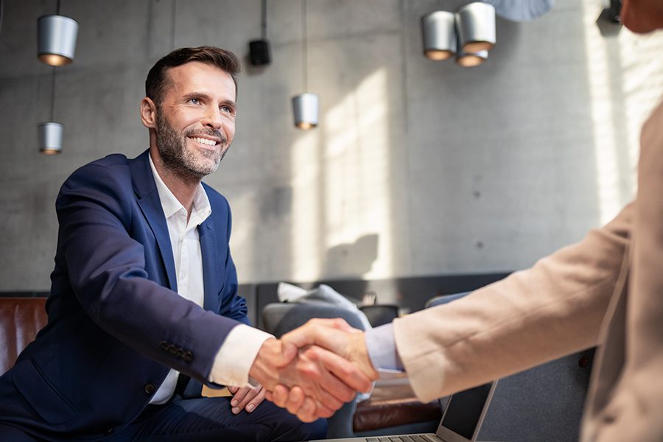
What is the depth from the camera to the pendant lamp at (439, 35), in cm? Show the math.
Edges: (439, 10), (439, 60)
Physical span parallel to the image plane: about 39.6 cm
Span in the image = 60 - 10 = 50 px
Focal length: about 600 px
Depth = focal length * physical span / span in the image = 600 * 39.6 / 50 = 475.2 cm
